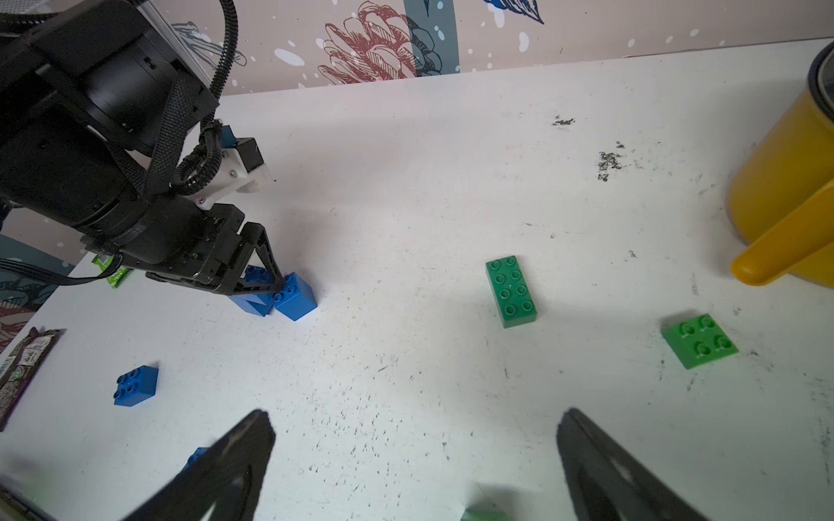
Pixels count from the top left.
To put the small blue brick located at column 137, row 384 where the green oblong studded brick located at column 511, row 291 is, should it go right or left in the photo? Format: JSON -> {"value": "right"}
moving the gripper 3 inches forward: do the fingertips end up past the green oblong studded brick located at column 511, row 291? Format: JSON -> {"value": false}
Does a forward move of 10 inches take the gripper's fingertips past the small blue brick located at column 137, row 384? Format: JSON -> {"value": true}
